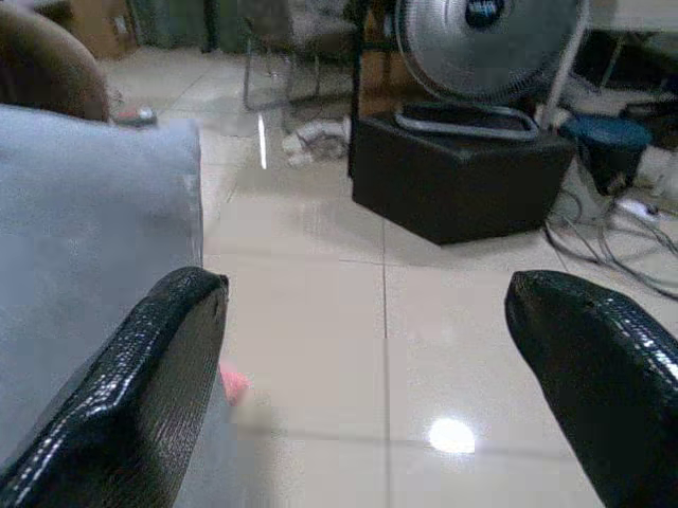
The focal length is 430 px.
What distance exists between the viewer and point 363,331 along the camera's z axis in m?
1.022

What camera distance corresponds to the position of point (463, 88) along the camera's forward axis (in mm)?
1138

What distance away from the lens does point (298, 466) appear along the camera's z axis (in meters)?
0.789

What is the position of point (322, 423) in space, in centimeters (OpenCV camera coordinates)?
(-3.5, 34.2, 85.1)

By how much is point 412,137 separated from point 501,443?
77.7 cm

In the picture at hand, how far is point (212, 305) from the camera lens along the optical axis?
9.0cm

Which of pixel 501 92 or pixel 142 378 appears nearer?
pixel 142 378

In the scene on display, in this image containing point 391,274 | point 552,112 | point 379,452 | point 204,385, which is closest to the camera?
point 204,385

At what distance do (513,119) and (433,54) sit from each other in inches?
12.76

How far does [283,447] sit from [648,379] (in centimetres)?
84.6

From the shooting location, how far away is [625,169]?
1.279 metres

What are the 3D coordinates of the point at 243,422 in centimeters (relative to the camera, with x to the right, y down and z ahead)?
(-19.2, 34.0, 84.9)

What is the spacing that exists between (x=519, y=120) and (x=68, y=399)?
1.398 m

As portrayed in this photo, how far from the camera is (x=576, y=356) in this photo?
7.8cm

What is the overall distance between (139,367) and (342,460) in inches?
32.55

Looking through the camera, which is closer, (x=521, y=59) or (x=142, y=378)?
(x=142, y=378)

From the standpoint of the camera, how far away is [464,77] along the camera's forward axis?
1.125 m

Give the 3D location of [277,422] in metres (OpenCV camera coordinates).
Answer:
(-0.125, 0.340, 0.850)

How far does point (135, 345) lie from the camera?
0.064 metres

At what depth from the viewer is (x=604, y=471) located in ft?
0.243

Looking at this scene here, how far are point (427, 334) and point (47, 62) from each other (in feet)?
3.445

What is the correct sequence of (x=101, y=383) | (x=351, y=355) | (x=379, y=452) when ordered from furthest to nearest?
1. (x=351, y=355)
2. (x=379, y=452)
3. (x=101, y=383)

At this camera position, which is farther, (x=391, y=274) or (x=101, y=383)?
(x=391, y=274)
